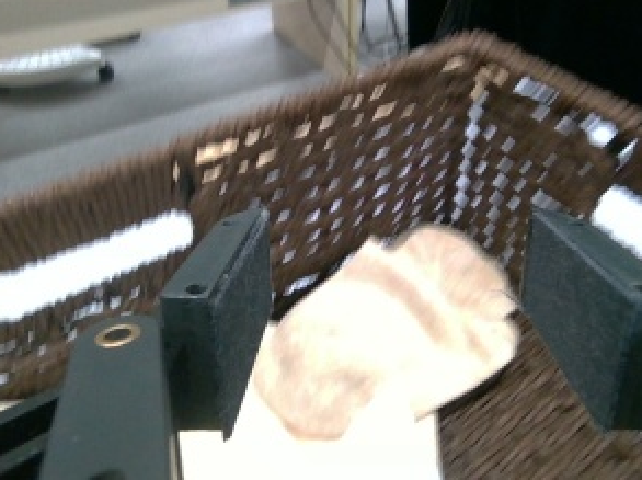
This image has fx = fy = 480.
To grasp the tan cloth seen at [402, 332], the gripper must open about 7.6 centimeters.
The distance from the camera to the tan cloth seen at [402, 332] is 21.8 centimeters.
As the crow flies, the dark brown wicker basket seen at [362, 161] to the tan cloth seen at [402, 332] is 8.1 centimeters.
